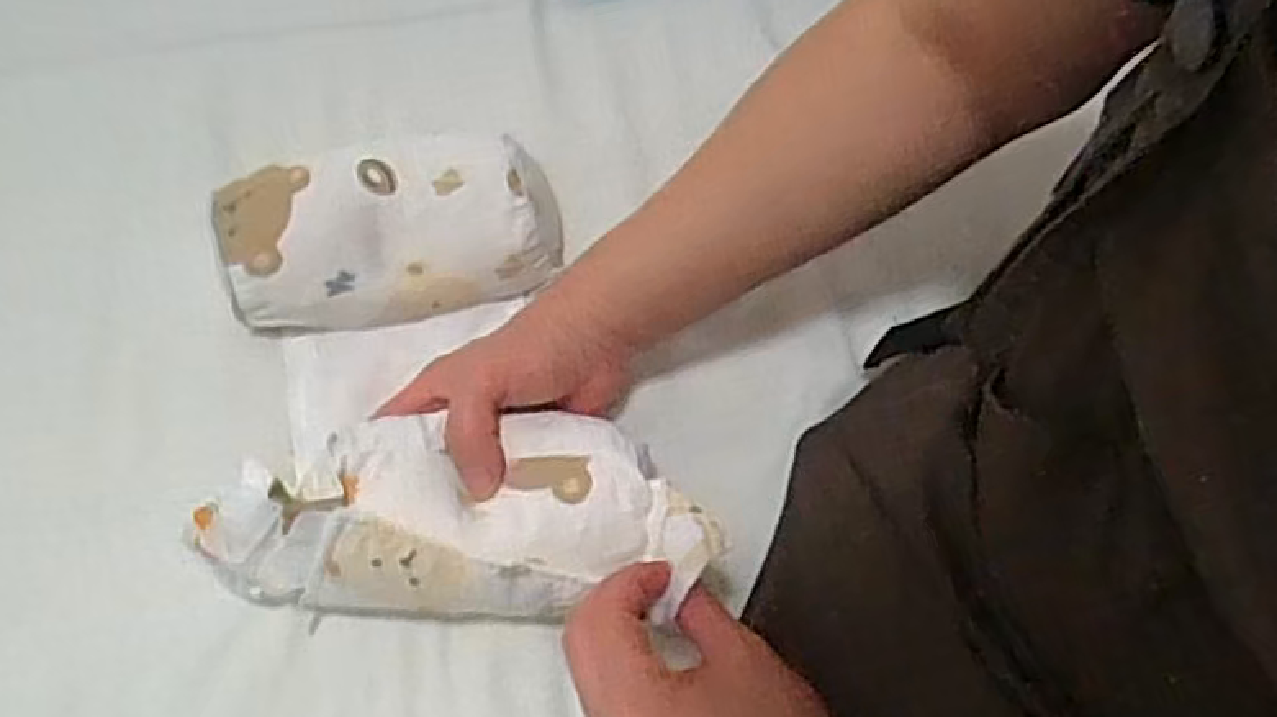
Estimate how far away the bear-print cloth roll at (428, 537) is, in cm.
43.8
